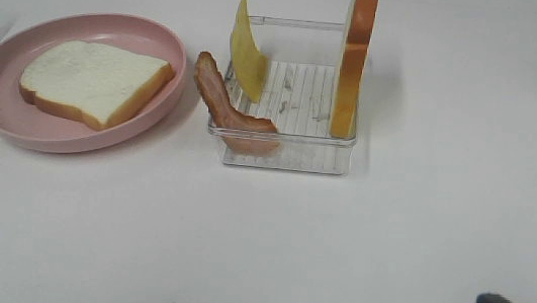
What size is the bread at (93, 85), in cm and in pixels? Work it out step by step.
Real span ~ 12.8 cm
Edges: (26, 67), (150, 100)
Span in the image = sqrt((150 - 26)**2 + (100 - 67)**2) = 128 px
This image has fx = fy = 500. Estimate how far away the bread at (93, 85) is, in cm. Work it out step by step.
Distance = focal length * real span / span in the image = 500 * 12.8 / 128 = 50.0 cm
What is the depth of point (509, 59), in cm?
60.1
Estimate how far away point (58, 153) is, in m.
0.47
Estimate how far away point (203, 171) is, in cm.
46.5
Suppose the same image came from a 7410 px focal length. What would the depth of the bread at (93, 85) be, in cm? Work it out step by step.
Distance = focal length * real span / span in the image = 7410 * 12.8 / 128 = 741.0 cm
